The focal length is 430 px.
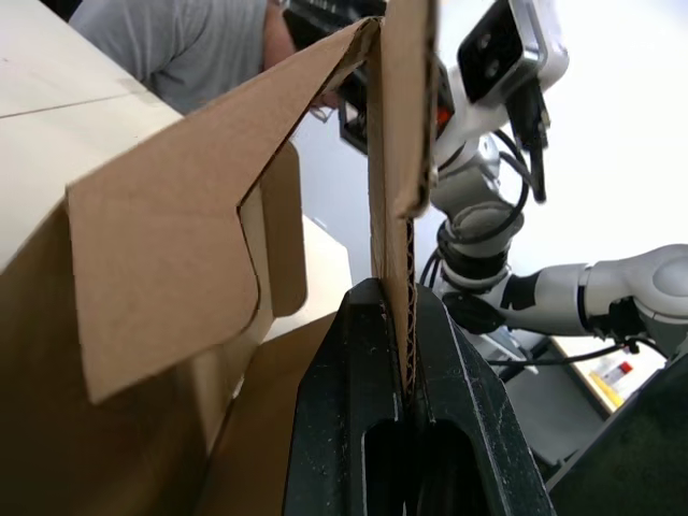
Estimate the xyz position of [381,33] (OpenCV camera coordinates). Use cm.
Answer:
(0.6, -3.8, 7.2)

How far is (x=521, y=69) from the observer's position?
0.668 feet

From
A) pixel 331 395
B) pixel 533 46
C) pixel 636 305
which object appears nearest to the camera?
pixel 331 395

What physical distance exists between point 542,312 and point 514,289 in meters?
0.033

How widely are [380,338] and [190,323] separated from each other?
33 mm

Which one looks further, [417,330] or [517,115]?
[517,115]

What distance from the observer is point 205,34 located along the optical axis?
0.802 m

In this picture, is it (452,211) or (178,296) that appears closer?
(178,296)

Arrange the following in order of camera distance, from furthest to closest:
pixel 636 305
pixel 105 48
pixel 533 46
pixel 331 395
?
1. pixel 105 48
2. pixel 636 305
3. pixel 533 46
4. pixel 331 395

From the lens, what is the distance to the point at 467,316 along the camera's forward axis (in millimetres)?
423

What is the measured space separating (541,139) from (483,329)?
26.8cm

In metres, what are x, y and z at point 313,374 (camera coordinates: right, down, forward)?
(-0.005, 0.018, 0.066)

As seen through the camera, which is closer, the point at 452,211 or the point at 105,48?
the point at 452,211

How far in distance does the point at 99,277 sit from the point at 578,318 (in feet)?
1.237

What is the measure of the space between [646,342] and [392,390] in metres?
0.349

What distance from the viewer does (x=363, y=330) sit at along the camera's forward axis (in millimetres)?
71

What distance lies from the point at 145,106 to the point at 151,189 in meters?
0.673

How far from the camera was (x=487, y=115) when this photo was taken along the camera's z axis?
233 mm

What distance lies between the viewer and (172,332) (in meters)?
0.075

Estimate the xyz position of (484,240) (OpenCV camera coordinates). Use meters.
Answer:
(0.110, -0.013, 0.334)

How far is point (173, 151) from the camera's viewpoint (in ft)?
0.250

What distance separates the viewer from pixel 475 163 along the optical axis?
29.7 cm

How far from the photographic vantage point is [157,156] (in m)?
0.078
